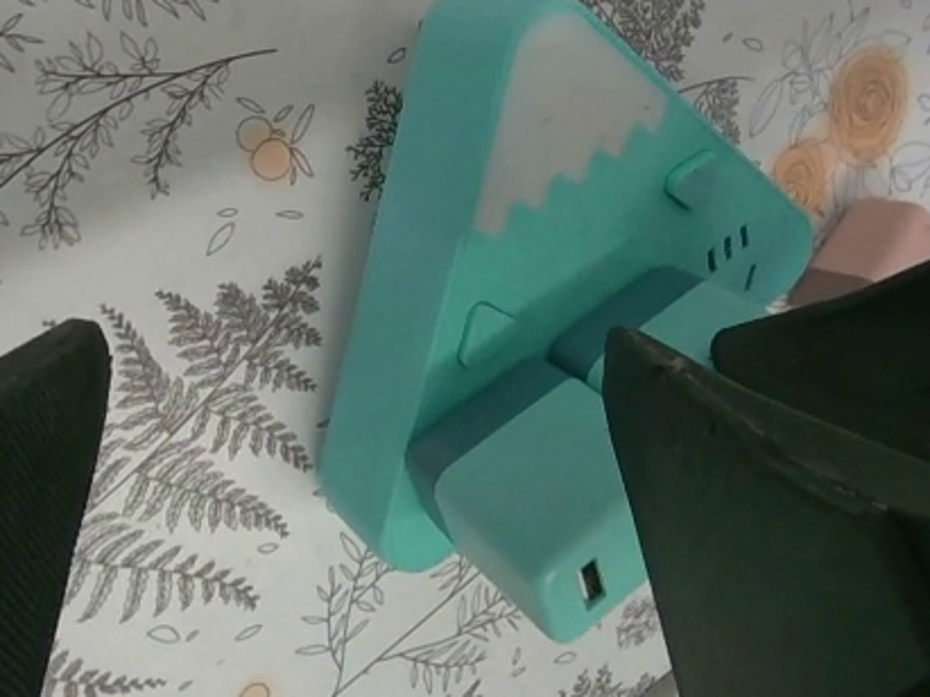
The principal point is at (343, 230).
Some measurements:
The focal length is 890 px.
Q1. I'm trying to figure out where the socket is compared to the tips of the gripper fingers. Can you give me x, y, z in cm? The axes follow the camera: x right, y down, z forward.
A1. (4.0, -2.4, 4.2)

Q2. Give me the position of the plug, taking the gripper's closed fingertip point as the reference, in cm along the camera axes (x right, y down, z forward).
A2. (3.4, 3.6, 1.6)

